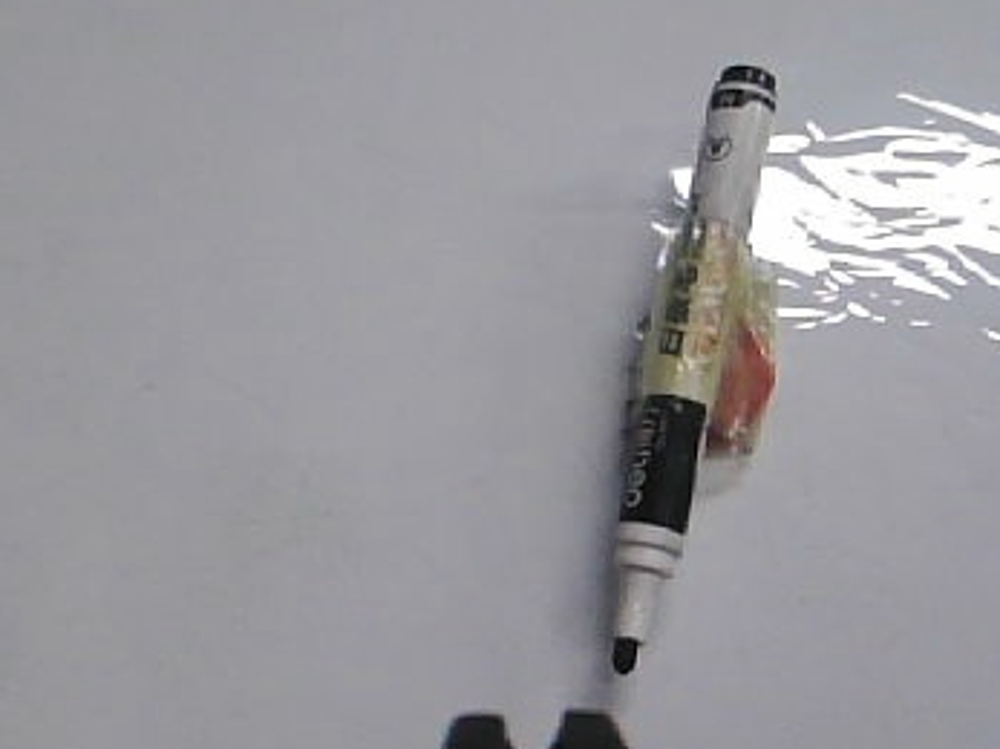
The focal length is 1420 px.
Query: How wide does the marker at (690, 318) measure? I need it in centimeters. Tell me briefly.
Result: Width-wise, the marker at (690, 318) comes in at 1.6 centimeters.
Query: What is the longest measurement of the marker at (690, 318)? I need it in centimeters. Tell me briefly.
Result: The actual length of the marker at (690, 318) is close to 13.6 centimeters.
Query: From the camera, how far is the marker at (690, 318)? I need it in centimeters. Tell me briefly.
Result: Looking through the camera, the marker at (690, 318) is about 29.8 centimeters away.
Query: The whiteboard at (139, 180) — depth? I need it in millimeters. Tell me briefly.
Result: Looking through the camera, the whiteboard at (139, 180) is about 340 millimeters away.
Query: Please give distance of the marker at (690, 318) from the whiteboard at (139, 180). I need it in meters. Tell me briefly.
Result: The real-world distance between the marker at (690, 318) and the whiteboard at (139, 180) is approximately 0.138 meters.
